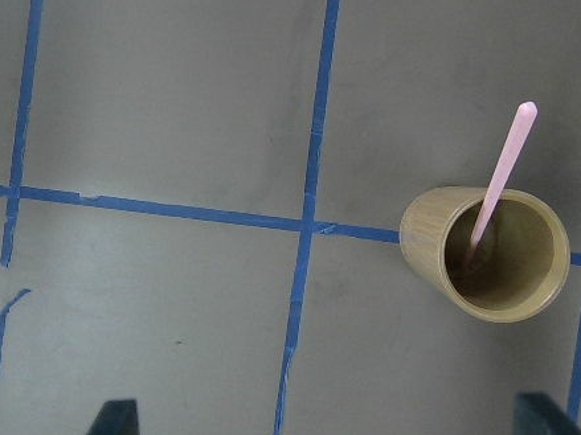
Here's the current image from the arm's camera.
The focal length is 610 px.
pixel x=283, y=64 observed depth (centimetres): 49.9
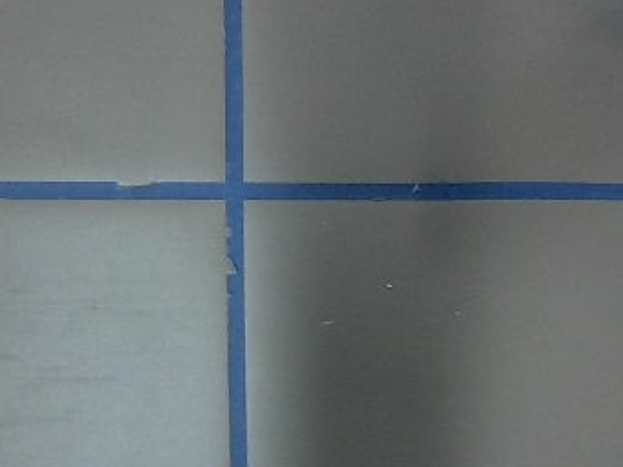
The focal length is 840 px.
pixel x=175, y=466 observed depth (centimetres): 49.8
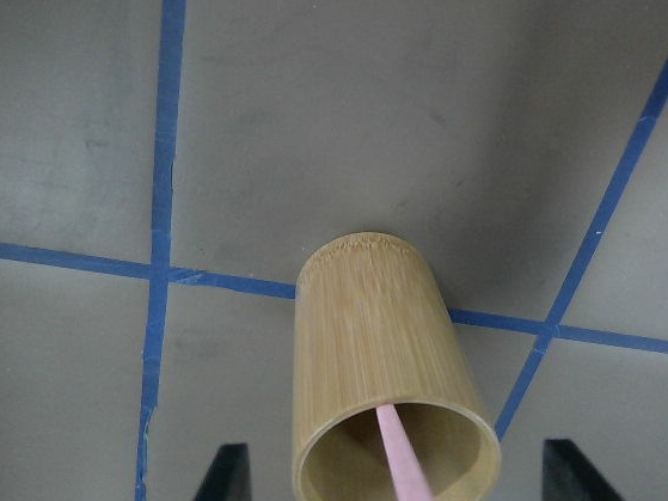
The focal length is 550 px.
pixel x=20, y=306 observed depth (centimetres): 31.9
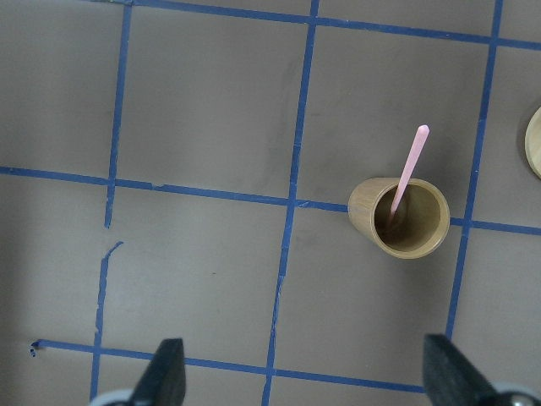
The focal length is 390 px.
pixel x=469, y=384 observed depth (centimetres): 11.1
